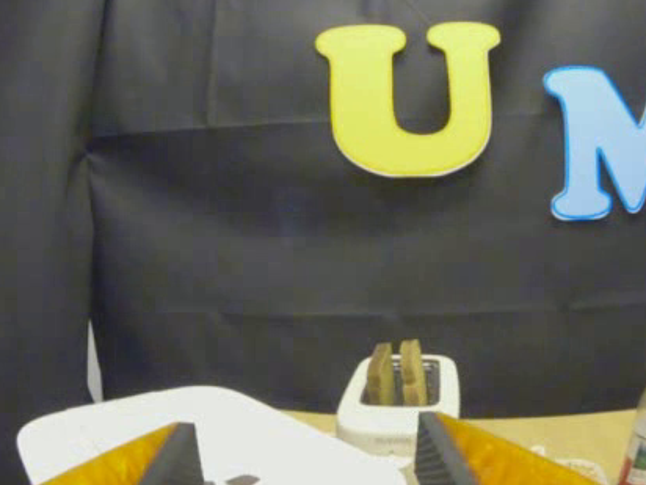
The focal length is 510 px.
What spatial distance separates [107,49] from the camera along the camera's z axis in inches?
40.05

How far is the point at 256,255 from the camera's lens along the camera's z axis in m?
0.918

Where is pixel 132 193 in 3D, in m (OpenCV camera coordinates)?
(-0.397, -0.111, 0.984)

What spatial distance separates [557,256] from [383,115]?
1.367ft

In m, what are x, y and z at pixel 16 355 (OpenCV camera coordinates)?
(-0.620, 0.276, 0.864)

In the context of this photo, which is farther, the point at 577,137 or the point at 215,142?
the point at 215,142

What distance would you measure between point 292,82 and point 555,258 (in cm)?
60.5

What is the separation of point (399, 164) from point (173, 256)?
0.481m

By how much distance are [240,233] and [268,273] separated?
0.102m

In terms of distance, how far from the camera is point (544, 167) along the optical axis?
79.8 centimetres

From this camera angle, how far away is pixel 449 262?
2.775 feet

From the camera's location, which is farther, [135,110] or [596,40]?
[135,110]

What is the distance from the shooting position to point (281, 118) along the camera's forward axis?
2.968 ft

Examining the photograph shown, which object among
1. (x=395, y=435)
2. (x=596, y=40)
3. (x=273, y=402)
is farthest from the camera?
(x=273, y=402)

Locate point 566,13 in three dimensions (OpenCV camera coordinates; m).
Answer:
(0.465, -0.472, 0.764)

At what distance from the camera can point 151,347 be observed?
97.6 cm

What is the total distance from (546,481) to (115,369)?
106.4 cm

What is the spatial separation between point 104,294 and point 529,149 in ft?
2.966

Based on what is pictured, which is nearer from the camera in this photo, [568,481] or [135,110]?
[568,481]

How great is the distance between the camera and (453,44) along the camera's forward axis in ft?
2.664

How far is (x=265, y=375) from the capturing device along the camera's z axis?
931 millimetres

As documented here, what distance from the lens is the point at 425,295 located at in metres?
0.858

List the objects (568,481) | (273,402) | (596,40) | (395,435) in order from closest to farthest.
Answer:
(568,481) < (395,435) < (596,40) < (273,402)
